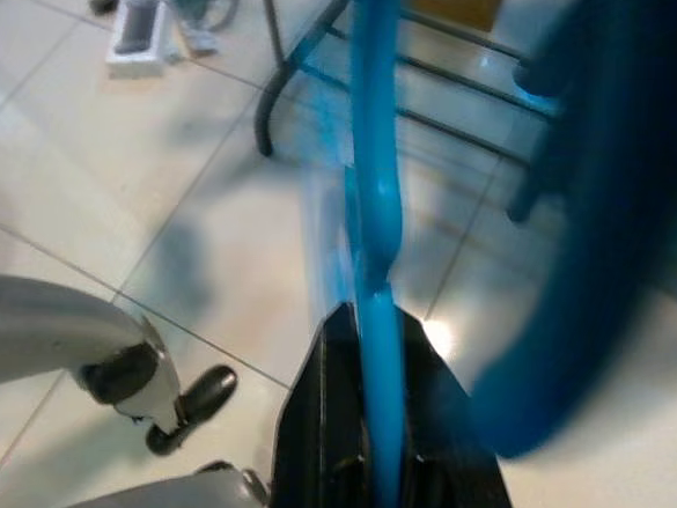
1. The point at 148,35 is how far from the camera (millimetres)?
I'd say 1117mm.
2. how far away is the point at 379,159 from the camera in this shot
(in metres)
I'd estimate 0.068m.
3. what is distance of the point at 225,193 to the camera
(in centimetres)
Close to 99.9cm.
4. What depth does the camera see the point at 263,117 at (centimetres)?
Close to 96.7cm.
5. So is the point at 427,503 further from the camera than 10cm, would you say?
No.
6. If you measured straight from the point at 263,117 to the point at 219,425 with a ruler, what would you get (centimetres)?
Approximately 60.4cm.
